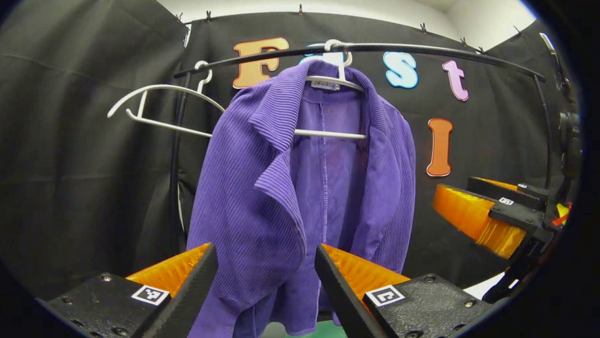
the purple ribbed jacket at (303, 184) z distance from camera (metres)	0.29
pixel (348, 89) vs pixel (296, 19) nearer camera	pixel (348, 89)
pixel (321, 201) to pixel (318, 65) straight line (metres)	0.23
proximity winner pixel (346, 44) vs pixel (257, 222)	pixel (257, 222)
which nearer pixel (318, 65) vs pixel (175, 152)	pixel (318, 65)
